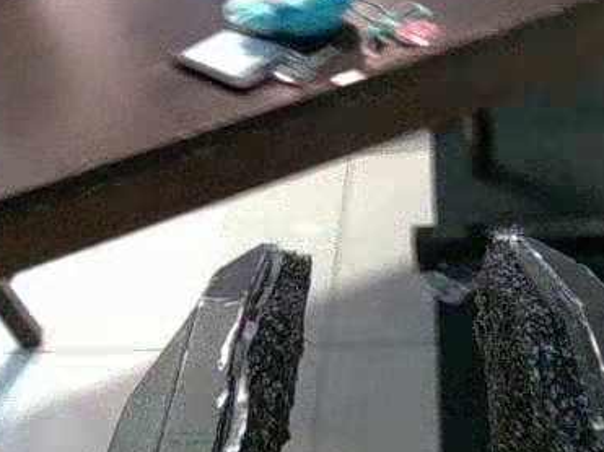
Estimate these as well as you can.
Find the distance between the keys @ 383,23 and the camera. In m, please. 0.495 m
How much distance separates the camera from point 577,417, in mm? 71 mm
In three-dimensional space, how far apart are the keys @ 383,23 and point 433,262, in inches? 26.2 in
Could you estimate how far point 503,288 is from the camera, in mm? 99 mm
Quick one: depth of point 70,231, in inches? 18.1 in
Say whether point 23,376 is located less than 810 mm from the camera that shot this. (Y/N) N
